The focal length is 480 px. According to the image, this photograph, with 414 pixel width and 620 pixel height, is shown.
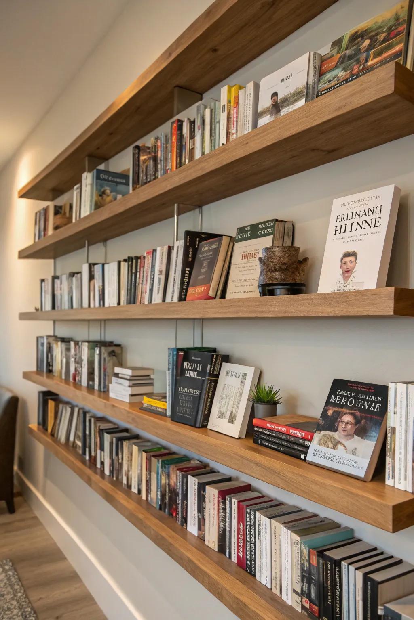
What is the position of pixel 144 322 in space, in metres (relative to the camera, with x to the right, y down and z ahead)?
(-0.28, 0.06, 2.19)

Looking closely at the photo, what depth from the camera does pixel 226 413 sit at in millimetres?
1391

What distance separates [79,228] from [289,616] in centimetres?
177

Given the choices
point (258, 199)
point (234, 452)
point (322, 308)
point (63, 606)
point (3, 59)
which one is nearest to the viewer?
point (322, 308)

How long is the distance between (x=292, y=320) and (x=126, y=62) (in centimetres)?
166

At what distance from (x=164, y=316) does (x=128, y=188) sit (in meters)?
1.04

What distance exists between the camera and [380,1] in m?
1.12

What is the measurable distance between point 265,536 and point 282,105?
1.08m

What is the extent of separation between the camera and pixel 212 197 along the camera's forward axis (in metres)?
1.64

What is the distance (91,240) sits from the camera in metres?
2.60

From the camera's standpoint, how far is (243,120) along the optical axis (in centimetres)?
133

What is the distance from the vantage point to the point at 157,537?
155cm

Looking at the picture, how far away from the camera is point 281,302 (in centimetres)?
108

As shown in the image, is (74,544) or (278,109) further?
(74,544)

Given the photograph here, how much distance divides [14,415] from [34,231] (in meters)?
1.39

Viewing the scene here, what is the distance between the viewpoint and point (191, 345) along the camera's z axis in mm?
1845

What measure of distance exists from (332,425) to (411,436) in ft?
0.61

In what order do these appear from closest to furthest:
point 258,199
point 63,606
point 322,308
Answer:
point 322,308 → point 258,199 → point 63,606

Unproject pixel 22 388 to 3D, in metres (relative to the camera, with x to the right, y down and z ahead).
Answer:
(-1.61, 0.68, 4.22)

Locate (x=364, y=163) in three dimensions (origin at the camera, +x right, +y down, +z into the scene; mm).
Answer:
(377, -351, 1159)

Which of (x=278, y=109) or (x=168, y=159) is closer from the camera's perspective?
(x=278, y=109)

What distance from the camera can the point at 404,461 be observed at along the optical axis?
2.93 ft

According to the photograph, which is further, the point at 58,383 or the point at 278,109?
the point at 58,383
